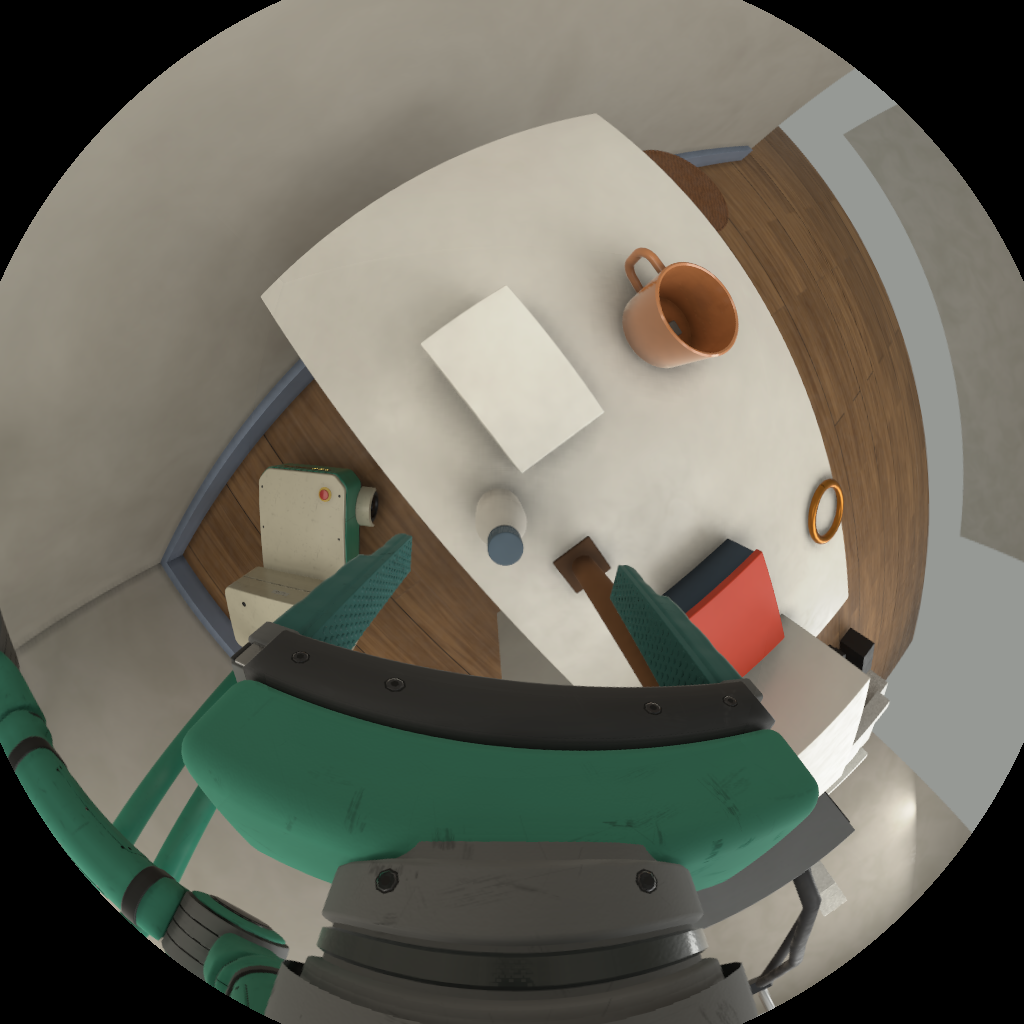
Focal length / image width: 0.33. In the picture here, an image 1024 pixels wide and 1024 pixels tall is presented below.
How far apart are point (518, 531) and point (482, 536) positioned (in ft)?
0.117

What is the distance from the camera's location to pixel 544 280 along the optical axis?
312 millimetres

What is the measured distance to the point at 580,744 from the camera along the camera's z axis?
54 millimetres

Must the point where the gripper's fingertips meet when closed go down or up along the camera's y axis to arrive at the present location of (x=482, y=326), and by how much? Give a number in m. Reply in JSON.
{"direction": "up", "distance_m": 0.187}

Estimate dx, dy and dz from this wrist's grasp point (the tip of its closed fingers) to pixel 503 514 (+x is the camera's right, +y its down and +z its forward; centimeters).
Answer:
(-0.8, -3.3, 7.2)

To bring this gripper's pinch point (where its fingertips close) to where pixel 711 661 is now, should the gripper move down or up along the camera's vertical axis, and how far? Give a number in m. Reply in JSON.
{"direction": "down", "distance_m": 0.020}

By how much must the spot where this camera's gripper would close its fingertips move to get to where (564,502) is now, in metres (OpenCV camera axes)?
(0.057, -0.046, 0.164)

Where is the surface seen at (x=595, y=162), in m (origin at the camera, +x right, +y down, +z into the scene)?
(0.112, -0.468, 0.269)

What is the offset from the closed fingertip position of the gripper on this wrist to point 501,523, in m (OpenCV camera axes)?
(-0.009, -0.026, 0.059)

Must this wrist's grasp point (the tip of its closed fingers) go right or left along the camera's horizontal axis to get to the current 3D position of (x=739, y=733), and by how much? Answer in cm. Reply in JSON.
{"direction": "right", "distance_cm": 5.3}

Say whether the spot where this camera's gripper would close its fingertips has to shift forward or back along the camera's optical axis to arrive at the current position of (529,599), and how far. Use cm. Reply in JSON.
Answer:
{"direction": "forward", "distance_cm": 18.8}

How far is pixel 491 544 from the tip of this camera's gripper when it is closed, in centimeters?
3.8

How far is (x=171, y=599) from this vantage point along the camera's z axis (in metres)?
1.013

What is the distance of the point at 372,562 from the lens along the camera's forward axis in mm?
149

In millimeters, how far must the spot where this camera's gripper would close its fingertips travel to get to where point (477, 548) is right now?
173

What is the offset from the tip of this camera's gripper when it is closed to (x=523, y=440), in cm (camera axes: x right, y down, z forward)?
(0.8, -9.4, 6.7)

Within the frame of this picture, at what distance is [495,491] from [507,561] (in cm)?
11.3

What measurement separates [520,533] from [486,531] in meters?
0.028

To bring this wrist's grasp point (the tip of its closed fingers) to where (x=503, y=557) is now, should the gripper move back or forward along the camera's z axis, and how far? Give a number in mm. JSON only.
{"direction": "forward", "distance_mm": 35}

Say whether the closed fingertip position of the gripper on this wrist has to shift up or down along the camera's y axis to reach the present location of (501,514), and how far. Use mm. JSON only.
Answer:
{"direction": "up", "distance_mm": 33}
